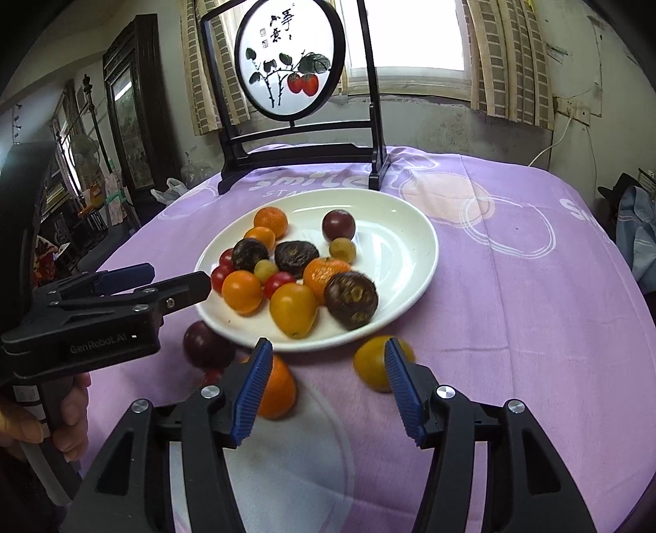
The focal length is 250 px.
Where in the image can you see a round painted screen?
(291, 58)

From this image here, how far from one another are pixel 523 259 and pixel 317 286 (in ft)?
0.77

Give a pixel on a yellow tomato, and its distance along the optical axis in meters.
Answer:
(371, 363), 0.154 meters

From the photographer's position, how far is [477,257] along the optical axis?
0.24 m

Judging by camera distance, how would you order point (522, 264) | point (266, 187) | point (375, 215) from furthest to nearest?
1. point (266, 187)
2. point (375, 215)
3. point (522, 264)

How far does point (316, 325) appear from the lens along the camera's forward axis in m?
0.20

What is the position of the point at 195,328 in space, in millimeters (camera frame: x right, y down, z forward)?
(-109, 40, 183)

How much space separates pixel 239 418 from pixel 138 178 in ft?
6.26

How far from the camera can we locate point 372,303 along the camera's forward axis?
0.609ft

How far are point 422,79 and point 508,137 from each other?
413 millimetres

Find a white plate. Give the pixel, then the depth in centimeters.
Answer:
(402, 246), 26.1 centimeters

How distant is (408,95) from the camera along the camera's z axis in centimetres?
77.0

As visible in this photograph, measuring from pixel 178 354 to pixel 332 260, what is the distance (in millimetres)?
174

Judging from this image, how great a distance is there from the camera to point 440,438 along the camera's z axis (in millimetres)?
62

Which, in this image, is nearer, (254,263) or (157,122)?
(254,263)

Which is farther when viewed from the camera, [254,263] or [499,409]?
[254,263]

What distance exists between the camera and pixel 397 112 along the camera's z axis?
83.7 cm

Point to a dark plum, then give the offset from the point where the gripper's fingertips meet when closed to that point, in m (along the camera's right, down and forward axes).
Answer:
(207,345), offset (-0.096, 0.016, 0.047)

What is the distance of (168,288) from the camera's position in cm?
11.7

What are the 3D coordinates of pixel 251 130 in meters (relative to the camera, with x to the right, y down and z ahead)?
(-0.393, -0.756, 1.082)

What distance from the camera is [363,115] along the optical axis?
0.90 metres
